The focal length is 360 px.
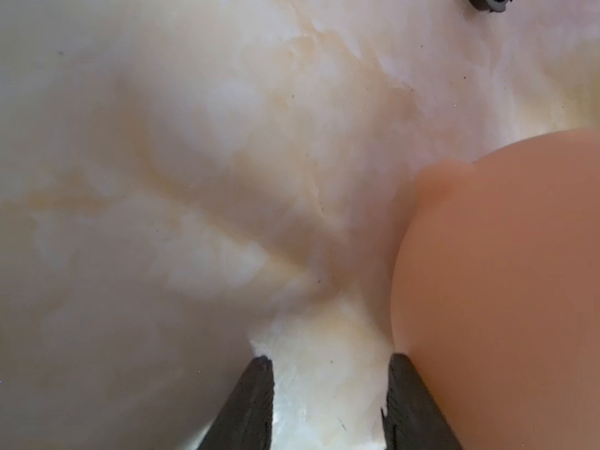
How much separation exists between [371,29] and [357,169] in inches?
1.60

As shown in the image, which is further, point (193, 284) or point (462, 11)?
point (462, 11)

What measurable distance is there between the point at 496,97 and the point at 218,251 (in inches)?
5.39

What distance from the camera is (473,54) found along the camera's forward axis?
0.136 meters

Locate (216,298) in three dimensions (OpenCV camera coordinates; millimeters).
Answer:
(-20, 16, 92)

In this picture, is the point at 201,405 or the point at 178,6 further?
the point at 201,405

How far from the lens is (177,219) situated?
0.083 meters

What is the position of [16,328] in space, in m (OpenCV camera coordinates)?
(-0.050, 0.016, 0.071)

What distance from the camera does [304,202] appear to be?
0.102 m

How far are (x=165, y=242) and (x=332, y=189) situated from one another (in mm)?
47

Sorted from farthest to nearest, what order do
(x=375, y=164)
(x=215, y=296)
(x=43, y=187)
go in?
1. (x=375, y=164)
2. (x=215, y=296)
3. (x=43, y=187)

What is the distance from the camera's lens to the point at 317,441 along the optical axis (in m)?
0.120

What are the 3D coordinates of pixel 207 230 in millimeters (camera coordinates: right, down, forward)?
(-21, 1, 87)

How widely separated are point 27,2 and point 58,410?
0.229ft

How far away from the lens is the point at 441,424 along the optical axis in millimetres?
74

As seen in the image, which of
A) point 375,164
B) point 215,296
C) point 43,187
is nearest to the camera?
point 43,187

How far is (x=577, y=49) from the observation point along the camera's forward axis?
0.640 ft

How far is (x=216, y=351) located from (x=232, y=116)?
0.175 ft

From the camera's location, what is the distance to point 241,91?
0.085 meters

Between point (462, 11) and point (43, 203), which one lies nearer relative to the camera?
point (43, 203)

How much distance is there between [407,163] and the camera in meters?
0.123

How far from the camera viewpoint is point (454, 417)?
0.272ft

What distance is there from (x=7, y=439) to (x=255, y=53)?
0.086 meters
